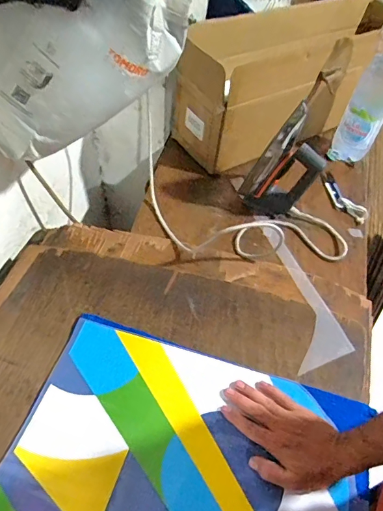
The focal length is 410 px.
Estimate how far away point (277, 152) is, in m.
0.708
